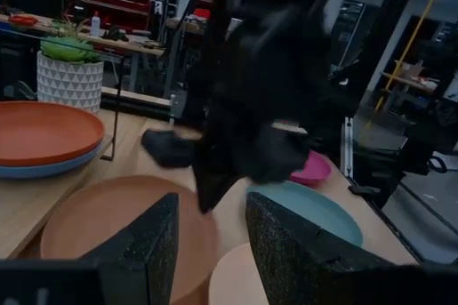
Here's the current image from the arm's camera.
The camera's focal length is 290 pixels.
is the blue plate at (10, 170) more right than the gripper fingers
no
In gripper-forward terms, how far away is the blue plate at (10, 170) from the tips, in millimeters?
205 mm
